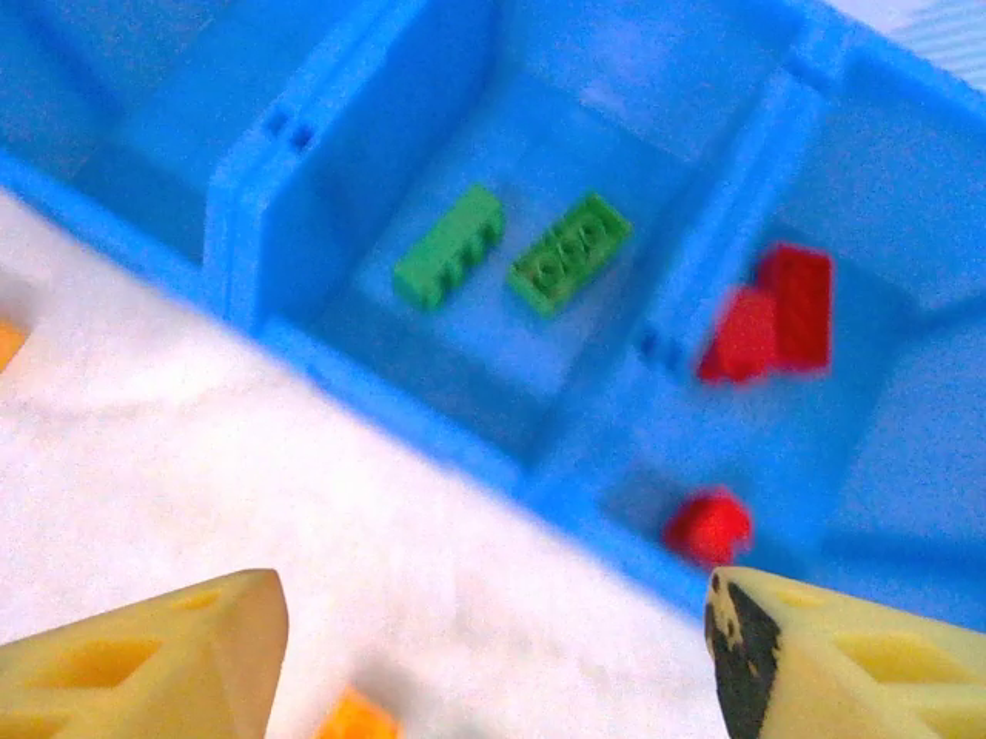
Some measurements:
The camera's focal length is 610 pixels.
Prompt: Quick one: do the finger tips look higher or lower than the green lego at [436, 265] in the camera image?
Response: lower

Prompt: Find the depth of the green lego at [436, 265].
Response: 29 centimetres

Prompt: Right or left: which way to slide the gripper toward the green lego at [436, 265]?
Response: left

